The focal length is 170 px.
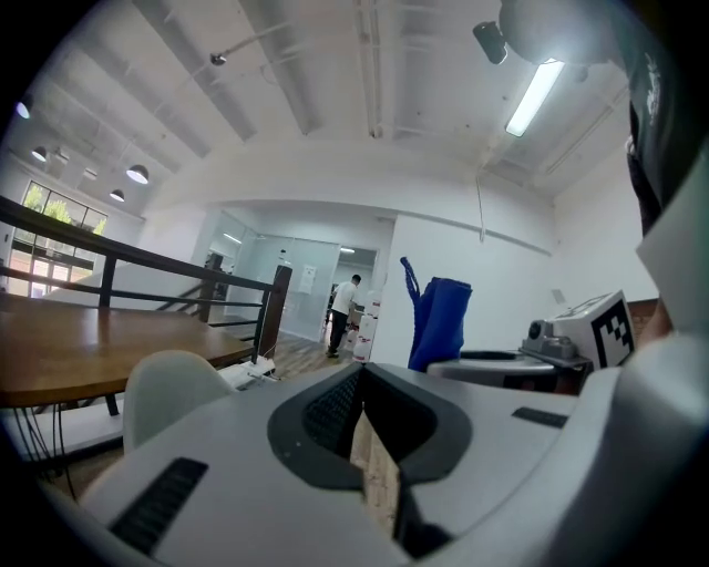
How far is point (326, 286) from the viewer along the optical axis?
381.5cm

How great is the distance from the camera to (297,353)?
8.422ft

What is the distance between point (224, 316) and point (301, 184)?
348.9 cm

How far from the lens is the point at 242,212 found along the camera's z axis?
348.0cm

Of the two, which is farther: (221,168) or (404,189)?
(221,168)

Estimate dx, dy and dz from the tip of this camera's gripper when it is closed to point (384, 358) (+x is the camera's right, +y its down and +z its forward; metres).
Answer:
(0.272, 0.719, 1.527)

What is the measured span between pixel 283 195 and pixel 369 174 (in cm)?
118.7

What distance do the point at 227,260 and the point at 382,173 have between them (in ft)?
12.96

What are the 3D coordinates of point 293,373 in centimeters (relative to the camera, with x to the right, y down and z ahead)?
(-79.7, 110.9, 184.1)

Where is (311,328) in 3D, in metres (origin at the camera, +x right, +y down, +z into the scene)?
(-1.054, 1.024, 3.695)

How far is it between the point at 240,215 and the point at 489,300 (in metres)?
5.12

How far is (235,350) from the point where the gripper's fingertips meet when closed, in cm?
68.5

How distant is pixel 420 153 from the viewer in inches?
74.71

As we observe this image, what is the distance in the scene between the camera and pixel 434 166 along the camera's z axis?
184.2cm

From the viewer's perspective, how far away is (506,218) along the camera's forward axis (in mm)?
1634

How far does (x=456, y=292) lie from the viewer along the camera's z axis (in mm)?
123

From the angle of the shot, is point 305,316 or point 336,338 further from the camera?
point 305,316

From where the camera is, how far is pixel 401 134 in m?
1.81

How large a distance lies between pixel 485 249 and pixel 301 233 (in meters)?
3.84

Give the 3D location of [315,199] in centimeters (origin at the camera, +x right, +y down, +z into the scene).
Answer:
(-53.4, -105.3, 193.5)

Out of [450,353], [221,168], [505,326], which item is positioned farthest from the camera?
[221,168]

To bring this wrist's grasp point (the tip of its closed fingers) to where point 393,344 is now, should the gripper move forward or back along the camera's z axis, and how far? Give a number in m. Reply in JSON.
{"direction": "forward", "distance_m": 1.533}

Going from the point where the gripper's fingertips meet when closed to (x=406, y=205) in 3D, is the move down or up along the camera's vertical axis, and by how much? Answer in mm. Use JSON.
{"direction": "up", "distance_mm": 954}

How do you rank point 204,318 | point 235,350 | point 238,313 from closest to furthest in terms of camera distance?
point 235,350
point 204,318
point 238,313

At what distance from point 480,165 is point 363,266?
3108 mm

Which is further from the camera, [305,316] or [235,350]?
[305,316]

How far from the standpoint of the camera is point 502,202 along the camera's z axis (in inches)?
65.77
